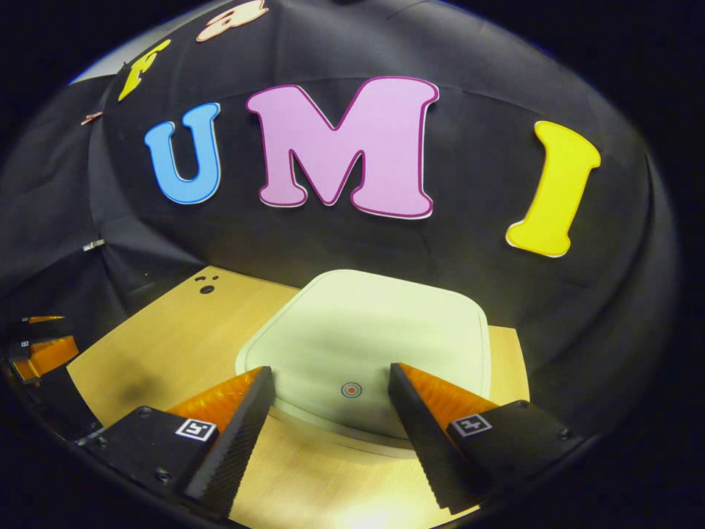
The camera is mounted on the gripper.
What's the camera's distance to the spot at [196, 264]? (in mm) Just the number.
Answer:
792
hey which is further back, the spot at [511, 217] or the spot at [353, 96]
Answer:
spot at [511, 217]
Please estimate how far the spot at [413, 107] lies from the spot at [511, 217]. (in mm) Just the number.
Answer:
264
